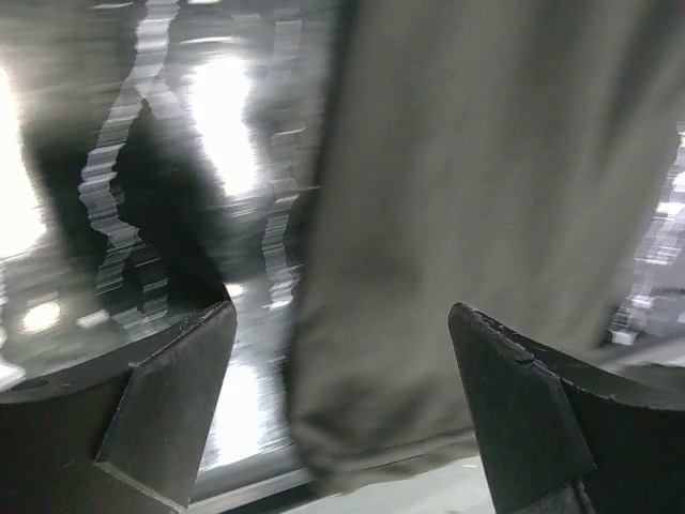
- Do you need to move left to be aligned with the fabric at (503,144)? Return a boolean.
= False
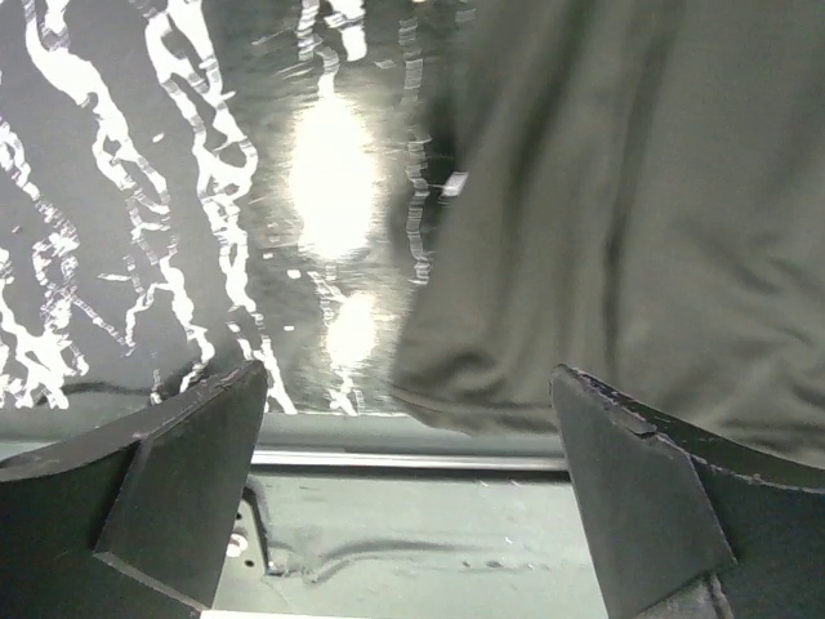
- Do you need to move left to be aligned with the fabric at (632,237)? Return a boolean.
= False
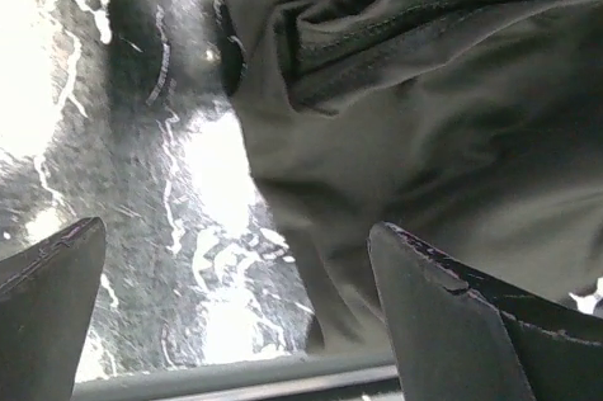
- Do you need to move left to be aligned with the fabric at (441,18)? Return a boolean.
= False
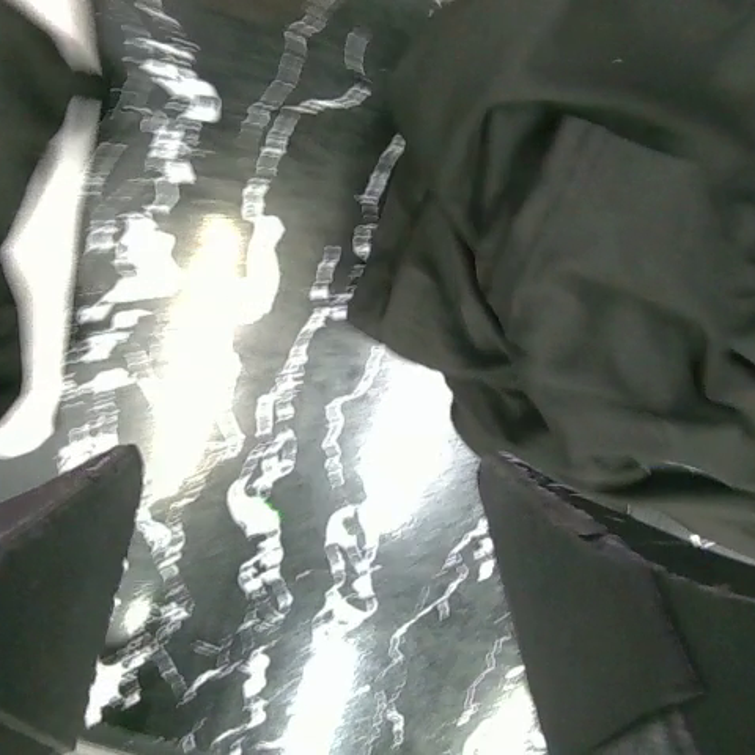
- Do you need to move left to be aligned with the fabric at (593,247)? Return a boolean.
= False
